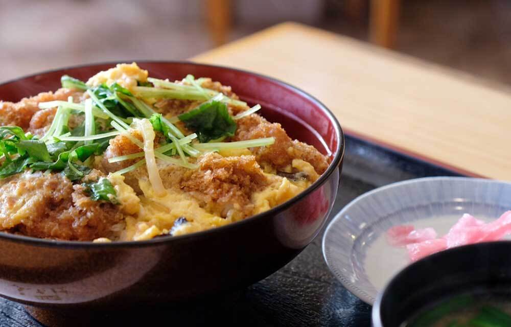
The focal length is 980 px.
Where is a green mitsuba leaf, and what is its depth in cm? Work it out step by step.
Position in the image: (210, 121)
Edge pixels: (178, 117), (236, 125)
Apparent span = √((236 − 178)² + (125 − 117)²) = 59 px
Actual span ≈ 2.2 cm
Depth = focal length × actual span ÷ apparent span = 980 × 2.2 ÷ 59 = 36.5 cm
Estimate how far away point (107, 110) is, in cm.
36.3
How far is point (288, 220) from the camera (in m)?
0.32
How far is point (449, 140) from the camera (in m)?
0.47
